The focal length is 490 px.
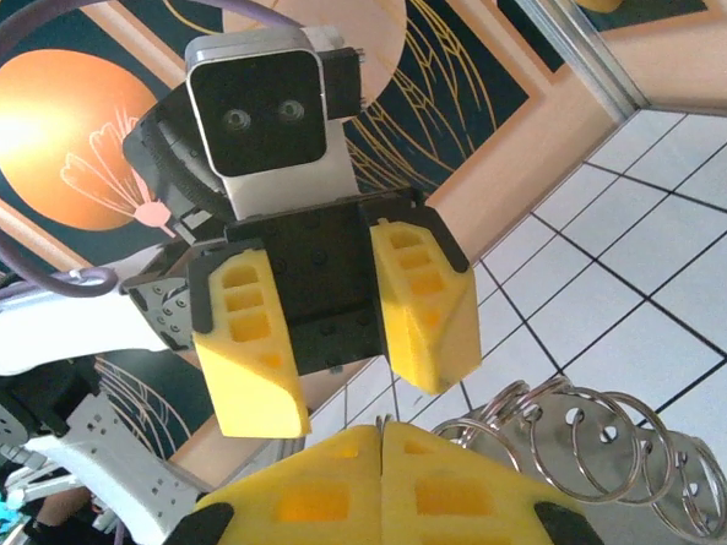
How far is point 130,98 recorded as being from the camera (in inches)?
27.36

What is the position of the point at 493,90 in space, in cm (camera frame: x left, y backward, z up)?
(-19.0, -70.0, 26.6)

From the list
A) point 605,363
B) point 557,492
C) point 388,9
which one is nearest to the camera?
point 557,492

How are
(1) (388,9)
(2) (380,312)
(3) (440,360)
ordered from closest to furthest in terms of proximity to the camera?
(3) (440,360), (2) (380,312), (1) (388,9)

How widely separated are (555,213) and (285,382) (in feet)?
1.98

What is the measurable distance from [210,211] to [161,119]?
5.0cm

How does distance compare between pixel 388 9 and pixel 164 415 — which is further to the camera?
pixel 164 415

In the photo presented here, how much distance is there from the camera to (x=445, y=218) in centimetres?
77.0

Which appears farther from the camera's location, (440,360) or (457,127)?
(457,127)

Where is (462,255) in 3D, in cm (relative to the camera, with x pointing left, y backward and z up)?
(-3.2, -15.8, 0.6)

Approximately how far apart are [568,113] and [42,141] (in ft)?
2.55

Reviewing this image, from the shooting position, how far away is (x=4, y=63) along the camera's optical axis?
0.67 m

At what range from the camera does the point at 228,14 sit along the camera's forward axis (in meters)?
0.66

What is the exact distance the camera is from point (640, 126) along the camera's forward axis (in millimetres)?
625

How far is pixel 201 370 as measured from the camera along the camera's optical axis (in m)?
0.86

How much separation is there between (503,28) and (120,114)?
560 millimetres

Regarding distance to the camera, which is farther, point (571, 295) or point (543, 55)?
point (543, 55)

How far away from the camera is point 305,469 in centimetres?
7.2

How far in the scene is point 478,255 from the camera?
2.498 feet

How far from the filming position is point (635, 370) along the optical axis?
38.3 cm

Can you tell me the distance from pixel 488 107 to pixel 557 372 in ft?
1.40

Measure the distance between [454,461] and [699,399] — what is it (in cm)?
33.9

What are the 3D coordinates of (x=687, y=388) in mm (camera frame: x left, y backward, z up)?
(-231, -339, -83)
